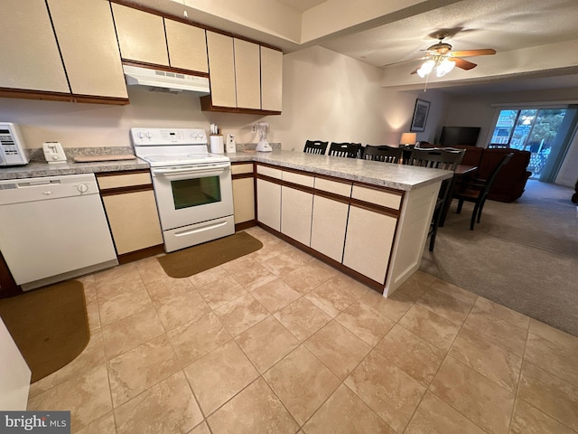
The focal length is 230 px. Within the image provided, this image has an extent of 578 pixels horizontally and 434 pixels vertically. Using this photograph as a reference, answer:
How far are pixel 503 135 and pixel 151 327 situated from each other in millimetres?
9913

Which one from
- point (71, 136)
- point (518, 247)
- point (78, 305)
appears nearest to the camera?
point (78, 305)

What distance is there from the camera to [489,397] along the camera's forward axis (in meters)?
1.15

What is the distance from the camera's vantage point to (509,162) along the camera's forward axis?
415cm

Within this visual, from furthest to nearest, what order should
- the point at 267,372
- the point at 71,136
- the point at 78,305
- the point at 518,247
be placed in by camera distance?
the point at 518,247 > the point at 71,136 > the point at 78,305 > the point at 267,372

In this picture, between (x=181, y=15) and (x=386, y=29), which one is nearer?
(x=181, y=15)

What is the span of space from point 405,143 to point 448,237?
3.69 meters

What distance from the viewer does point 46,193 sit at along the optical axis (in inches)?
64.0

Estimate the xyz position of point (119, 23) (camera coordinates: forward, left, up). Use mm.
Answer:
(1815, 1359, 1548)

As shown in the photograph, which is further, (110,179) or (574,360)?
(110,179)

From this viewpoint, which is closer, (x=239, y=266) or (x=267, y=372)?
(x=267, y=372)

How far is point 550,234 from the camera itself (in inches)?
118

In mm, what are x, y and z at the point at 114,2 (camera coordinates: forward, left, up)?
(1763, 1362, 1672)

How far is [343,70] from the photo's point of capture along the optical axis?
399 cm

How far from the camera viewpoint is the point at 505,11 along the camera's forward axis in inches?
91.8

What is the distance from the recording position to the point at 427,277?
2098mm

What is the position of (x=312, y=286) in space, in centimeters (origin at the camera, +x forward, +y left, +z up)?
(193, -20, -59)

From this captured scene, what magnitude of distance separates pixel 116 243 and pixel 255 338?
155 centimetres

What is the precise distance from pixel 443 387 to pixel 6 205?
2902 mm

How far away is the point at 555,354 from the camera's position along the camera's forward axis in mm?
1383

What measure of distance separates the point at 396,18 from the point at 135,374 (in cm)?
323

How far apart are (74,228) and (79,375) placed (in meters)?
1.13

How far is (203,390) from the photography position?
1151 mm
